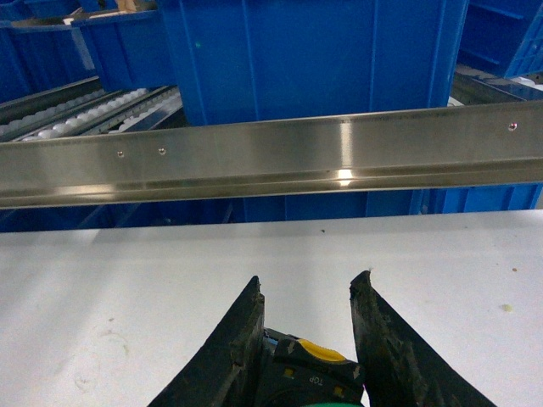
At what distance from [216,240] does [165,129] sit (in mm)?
180

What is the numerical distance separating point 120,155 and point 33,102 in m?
0.588

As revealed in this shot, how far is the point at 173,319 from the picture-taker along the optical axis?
1.355 feet

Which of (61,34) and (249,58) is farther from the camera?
(61,34)

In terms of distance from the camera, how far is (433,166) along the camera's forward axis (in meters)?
0.418

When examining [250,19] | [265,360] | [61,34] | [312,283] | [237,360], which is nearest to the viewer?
[237,360]

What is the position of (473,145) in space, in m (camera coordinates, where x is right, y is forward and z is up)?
(0.227, 0.395, 0.075)

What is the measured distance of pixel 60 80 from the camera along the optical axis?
961 millimetres

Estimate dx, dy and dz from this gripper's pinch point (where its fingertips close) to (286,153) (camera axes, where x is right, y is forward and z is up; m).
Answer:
(0.001, 0.313, 0.091)

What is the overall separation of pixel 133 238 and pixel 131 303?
13.0 cm

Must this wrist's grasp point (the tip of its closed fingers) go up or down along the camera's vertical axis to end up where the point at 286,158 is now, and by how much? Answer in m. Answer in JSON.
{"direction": "up", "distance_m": 0.087}

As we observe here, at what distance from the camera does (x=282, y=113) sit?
41.4cm

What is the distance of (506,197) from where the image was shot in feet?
3.286

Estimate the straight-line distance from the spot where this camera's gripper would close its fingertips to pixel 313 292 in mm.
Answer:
329

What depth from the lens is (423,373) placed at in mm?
65

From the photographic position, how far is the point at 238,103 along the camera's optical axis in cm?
40.9

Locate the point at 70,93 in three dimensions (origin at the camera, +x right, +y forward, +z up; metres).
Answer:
(-0.557, 0.912, 0.314)

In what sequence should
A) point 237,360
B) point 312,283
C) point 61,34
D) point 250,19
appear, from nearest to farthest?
1. point 237,360
2. point 250,19
3. point 312,283
4. point 61,34

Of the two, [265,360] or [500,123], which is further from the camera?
[500,123]

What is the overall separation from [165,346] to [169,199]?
18.7 centimetres

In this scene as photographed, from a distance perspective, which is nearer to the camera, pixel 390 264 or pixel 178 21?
pixel 178 21

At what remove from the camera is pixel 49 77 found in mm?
925

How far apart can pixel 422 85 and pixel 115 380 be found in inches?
18.42

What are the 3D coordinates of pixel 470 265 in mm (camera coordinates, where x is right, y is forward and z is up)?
(242, 428, -70)

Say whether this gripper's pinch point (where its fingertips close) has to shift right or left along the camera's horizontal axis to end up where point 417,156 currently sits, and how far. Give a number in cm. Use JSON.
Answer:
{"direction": "right", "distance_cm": 15.8}

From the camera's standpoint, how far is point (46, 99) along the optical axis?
851 mm

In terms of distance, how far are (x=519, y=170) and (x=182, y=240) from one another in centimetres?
46.0
